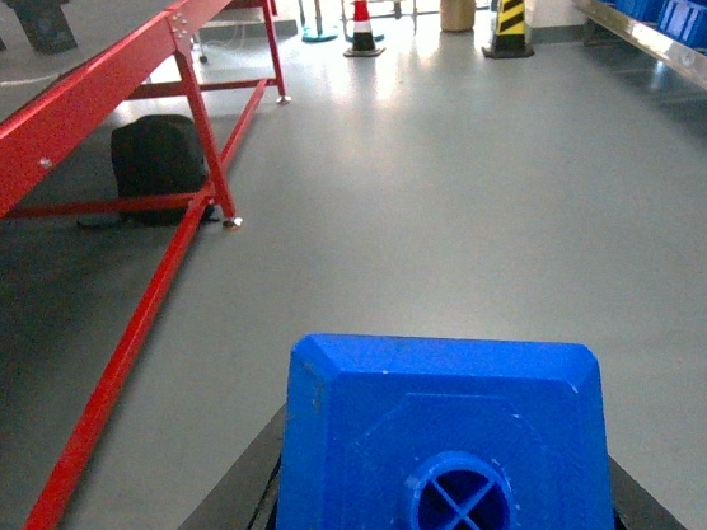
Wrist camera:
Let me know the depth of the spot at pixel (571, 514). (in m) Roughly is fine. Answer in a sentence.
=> The distance between the lens and the spot at pixel (571, 514) is 0.06 metres.
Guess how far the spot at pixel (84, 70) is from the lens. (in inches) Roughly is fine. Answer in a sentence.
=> The spot at pixel (84, 70) appears at a camera distance of 46 inches.
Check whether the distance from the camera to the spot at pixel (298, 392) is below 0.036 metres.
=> no
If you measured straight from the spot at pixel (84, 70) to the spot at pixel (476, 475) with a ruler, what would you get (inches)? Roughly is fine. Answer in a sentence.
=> The estimated distance from the spot at pixel (476, 475) to the spot at pixel (84, 70) is 52 inches.
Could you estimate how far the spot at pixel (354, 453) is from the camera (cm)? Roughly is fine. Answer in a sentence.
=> Along the camera's viewing axis, the spot at pixel (354, 453) is 6 centimetres out.
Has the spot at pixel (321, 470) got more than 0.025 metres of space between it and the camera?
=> yes
